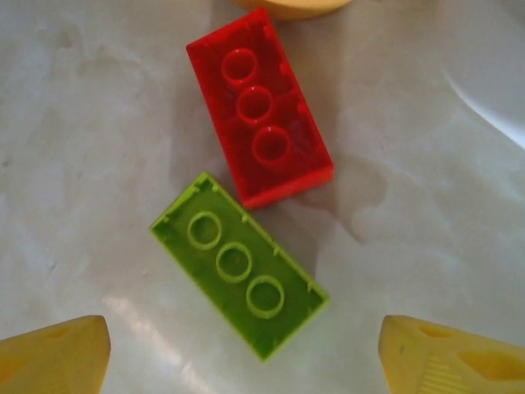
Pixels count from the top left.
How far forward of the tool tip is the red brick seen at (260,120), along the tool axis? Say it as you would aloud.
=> Five centimetres.
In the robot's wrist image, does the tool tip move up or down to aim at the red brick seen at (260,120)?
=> Up.
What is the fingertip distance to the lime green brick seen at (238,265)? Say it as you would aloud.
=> Three centimetres.
